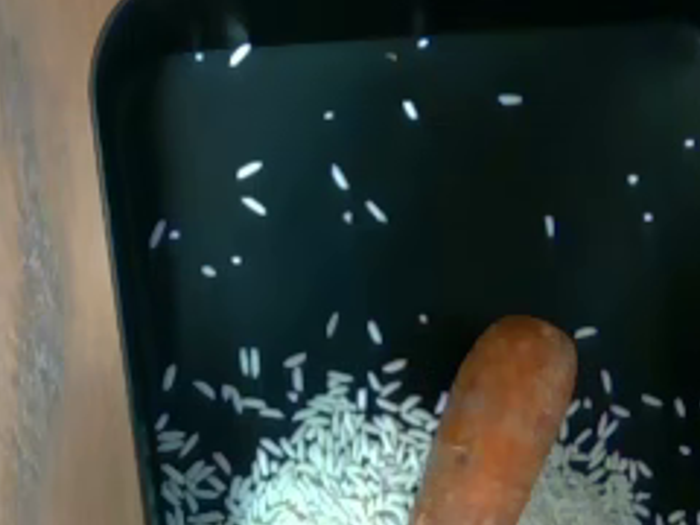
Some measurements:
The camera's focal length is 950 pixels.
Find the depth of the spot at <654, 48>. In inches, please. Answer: 10.5 in, roughly.
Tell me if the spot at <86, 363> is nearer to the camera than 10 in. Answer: yes
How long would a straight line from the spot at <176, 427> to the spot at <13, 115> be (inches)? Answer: Estimated: 3.2 in.
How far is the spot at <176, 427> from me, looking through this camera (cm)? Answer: Roughly 22.4 cm.
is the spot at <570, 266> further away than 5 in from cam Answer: yes
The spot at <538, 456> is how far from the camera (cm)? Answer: The camera is 22.9 cm from the spot at <538, 456>.
